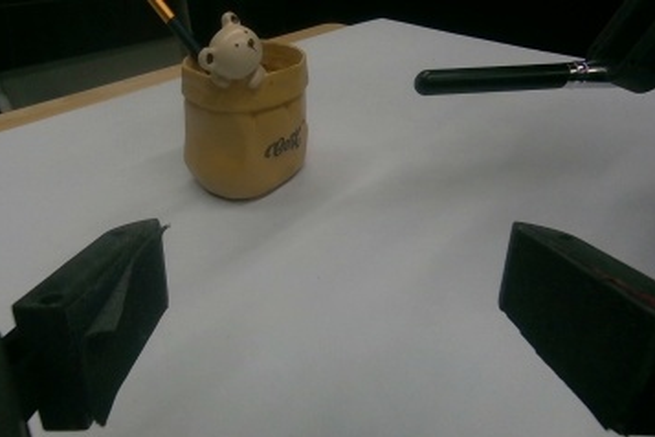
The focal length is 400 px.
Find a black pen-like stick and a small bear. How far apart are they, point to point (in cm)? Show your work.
Black pen-like stick: at (534, 78), depth ≈ 19.2 cm
Small bear: at (232, 57), depth ≈ 19.5 cm
Gap across the image ≈ 14.8 cm
Depth gap = 19.5 − 19.2 = 0.3 cm
Distance = √(gap across the image² + depth gap²) = √(14.8² + 0.3²) = 14.8 cm
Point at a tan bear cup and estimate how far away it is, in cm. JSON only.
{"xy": [244, 114], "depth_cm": 22.1}
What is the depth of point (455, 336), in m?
0.178
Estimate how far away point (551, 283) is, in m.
0.080
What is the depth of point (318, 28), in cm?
65.5
